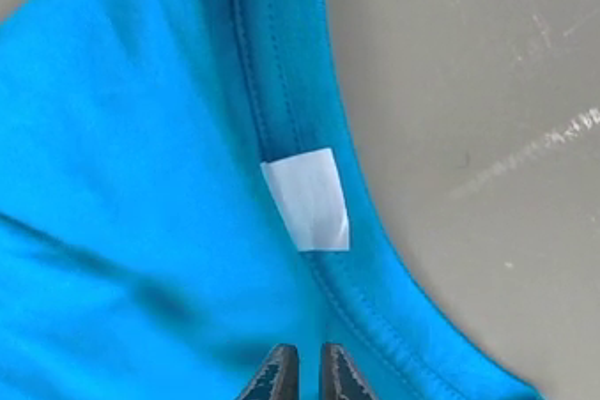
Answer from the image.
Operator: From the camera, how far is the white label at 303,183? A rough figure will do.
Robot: Roughly 18 cm from the viewpoint.
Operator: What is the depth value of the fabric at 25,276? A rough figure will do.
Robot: It's 19 cm away.
